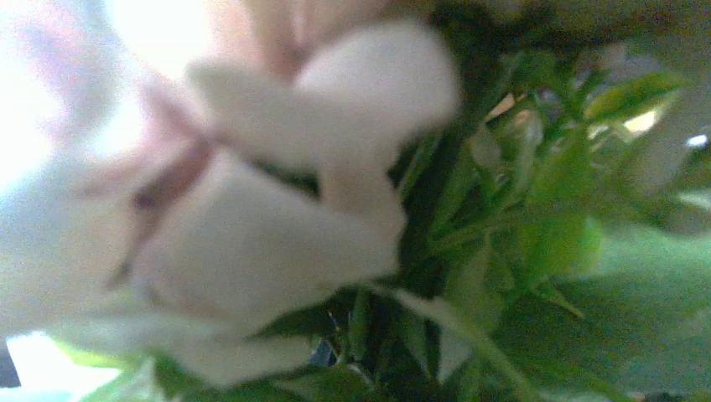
How far off is the point at (263,265) from the point at (162,157) in inches? Roughly is fine. Answer in a sentence.
The direct distance between the point at (162,157) and the point at (263,265) works out to 1in.

depth of the point at (222,250)
Use inches. Roughly is fine. Answer in a sentence.
In camera coordinates, the point at (222,250) has a depth of 2in.

What's the z-distance of the point at (263,265) from the camera in inches? Roughly is fine. Answer in a sentence.
The camera sees the point at (263,265) at a depth of 2in.

How far does the camera sit from the point at (199,208) in inches? Roughly is fine. Answer in a sentence.
The point at (199,208) lies at roughly 2in from the camera.

How far is the point at (162,157) from me, looking through this camera in inches? Roughly is fine. Answer in a sentence.
The point at (162,157) is at a depth of 2in.

Is the point at (331,189) in excess of 1in from the lens? Yes or no?
Yes.

Need depth of the point at (255,236) from the camera. Use inches. Roughly is fine. Answer in a sentence.
The depth of the point at (255,236) is 2in.

What's the distance from my viewpoint to the point at (199,158) in inches? Roughly is fine. Answer in a sentence.
The point at (199,158) lies at roughly 2in from the camera.

